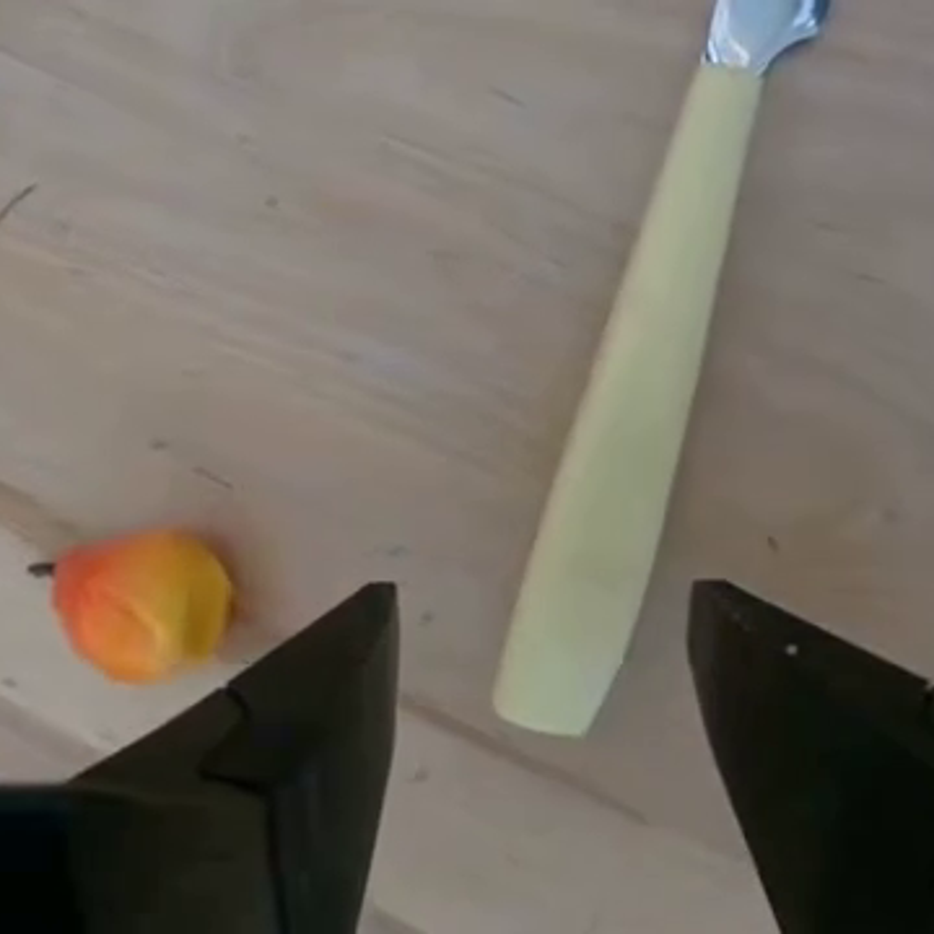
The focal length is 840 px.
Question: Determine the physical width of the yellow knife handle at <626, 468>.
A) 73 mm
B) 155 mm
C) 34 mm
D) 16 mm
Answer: D) 16 mm

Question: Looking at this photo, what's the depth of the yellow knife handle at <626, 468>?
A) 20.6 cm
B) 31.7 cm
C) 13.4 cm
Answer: C) 13.4 cm

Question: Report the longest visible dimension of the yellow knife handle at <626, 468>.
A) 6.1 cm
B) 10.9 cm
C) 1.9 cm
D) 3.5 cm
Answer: B) 10.9 cm

